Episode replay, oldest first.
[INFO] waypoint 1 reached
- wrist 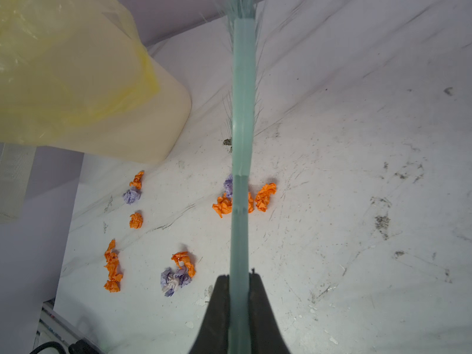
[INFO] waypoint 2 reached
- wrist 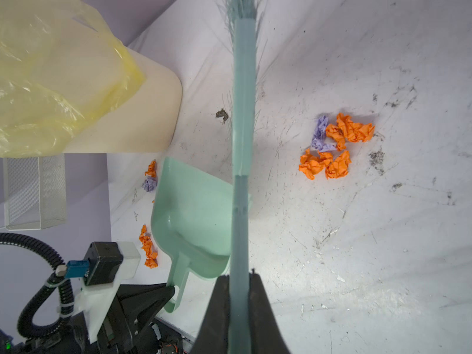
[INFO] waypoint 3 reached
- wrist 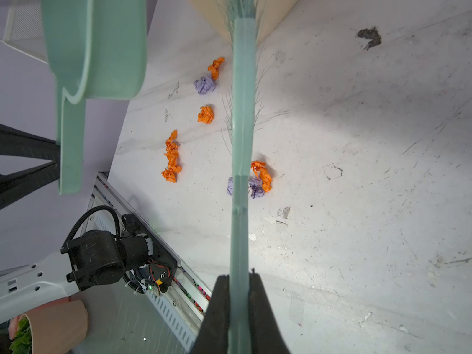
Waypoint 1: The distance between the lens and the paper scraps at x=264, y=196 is 31cm.
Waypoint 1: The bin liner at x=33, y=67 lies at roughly 21cm from the camera.
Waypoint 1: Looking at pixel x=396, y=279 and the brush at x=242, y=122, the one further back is pixel x=396, y=279.
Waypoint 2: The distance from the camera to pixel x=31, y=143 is 27cm.
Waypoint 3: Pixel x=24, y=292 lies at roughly 29cm from the camera.
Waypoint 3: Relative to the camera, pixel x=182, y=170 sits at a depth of 42cm.
